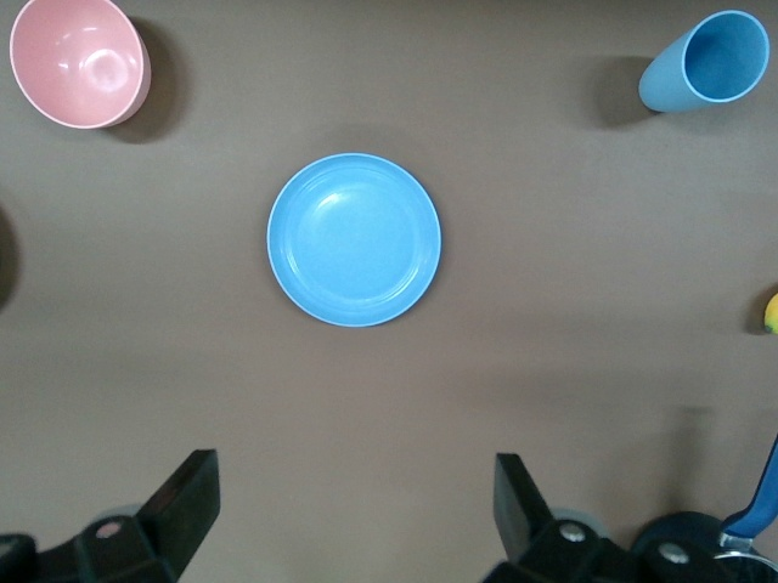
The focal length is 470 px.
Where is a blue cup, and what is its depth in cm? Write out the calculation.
Position in the image: (717, 61)
Edges: (682, 36), (730, 101)
Span in pixels = √((730 − 682)² + (101 − 36)²) = 81 px
Actual span ≈ 8.2 cm
Depth = focal length × actual span ÷ span in pixels = 470 × 8.2 ÷ 81 = 47.6 cm
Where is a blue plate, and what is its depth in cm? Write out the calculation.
Position in the image: (355, 227)
Edges: (354, 153), (354, 326)
Span in pixels = 326 − 153 = 173 px
Actual span ≈ 19.9 cm
Depth = focal length × actual span ÷ span in pixels = 470 × 19.9 ÷ 173 = 54.1 cm
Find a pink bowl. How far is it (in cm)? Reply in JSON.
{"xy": [79, 57], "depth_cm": 52.0}
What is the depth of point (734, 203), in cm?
55.2
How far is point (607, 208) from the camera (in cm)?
55.4
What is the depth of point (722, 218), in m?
0.555
